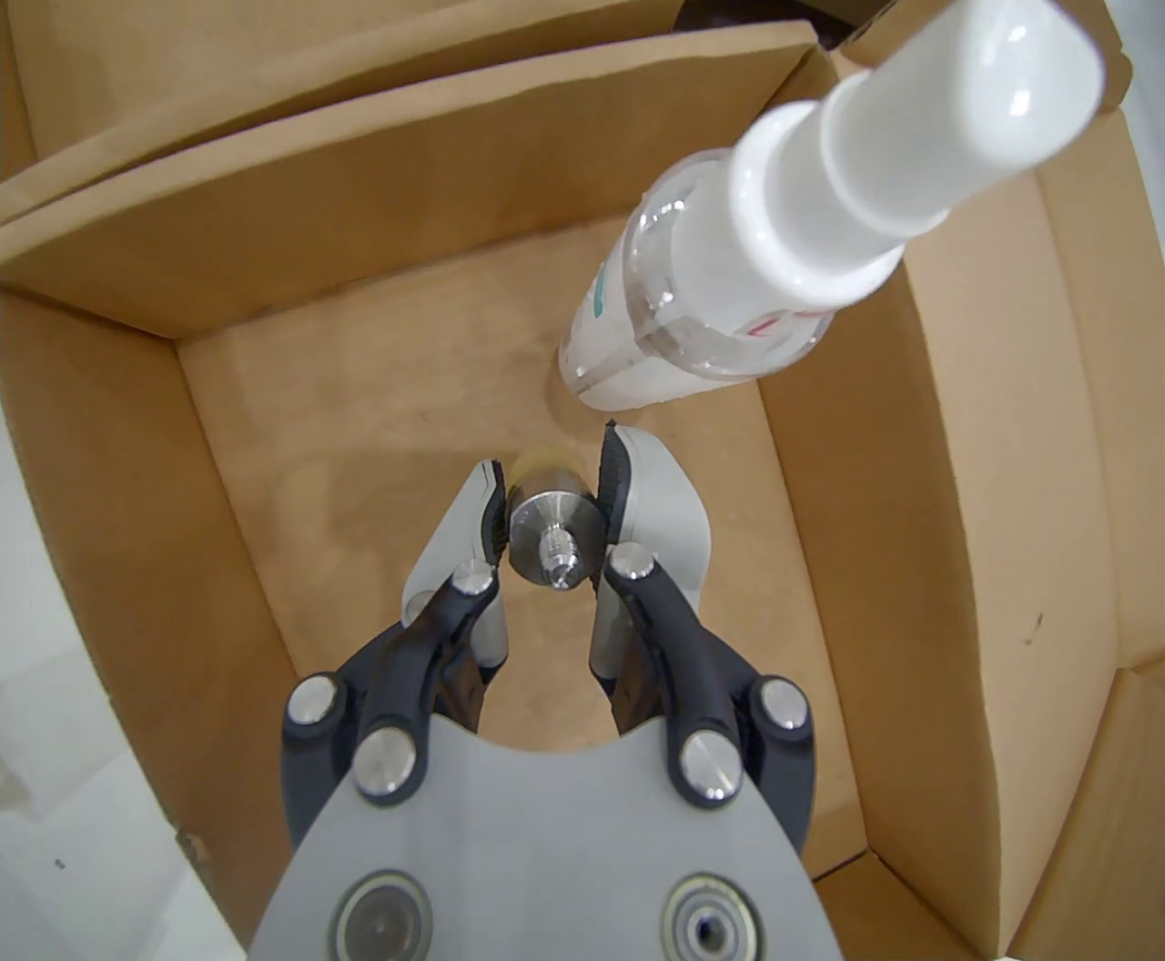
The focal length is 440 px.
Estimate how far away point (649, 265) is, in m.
0.072
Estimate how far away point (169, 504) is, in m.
0.125
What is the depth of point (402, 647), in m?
0.073
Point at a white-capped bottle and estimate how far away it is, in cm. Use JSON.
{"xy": [727, 292], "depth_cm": 6.0}
